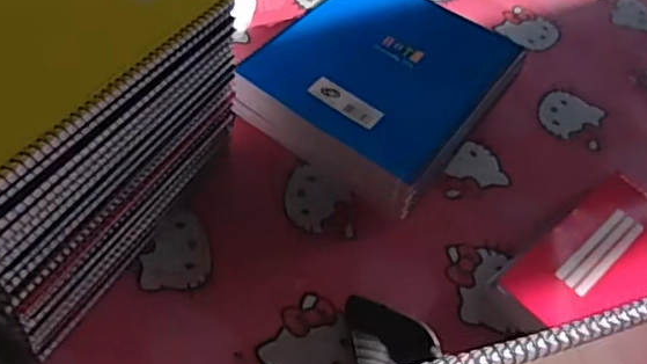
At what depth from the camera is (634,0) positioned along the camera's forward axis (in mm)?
900

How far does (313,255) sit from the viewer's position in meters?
0.574

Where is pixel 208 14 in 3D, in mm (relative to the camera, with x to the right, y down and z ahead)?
(-83, -120, 448)

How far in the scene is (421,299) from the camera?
0.562m

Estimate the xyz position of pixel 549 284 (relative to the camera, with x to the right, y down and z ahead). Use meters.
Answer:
(0.187, 0.083, 0.580)

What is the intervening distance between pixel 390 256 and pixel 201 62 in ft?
0.792

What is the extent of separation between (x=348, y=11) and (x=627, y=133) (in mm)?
330

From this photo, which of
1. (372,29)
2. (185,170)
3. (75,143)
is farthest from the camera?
(372,29)

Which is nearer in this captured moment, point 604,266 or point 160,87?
point 160,87

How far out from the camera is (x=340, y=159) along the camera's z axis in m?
0.643

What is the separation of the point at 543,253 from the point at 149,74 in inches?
15.20

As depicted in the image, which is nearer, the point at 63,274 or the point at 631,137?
the point at 63,274

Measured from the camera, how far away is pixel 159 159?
0.493 m

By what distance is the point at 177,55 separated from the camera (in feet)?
1.400

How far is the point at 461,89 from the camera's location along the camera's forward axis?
0.649m

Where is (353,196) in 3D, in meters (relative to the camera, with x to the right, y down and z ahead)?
(0.026, 0.011, 0.618)

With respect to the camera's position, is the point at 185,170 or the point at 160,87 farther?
the point at 185,170

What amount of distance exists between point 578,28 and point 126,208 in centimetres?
62.7

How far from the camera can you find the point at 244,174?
0.607 m

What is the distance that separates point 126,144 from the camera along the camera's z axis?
0.429 m

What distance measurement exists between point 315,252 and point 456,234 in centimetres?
13.3

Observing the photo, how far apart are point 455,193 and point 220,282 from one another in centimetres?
24.5

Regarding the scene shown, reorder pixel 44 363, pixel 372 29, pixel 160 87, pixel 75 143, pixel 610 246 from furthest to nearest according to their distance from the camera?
pixel 372 29
pixel 610 246
pixel 44 363
pixel 160 87
pixel 75 143
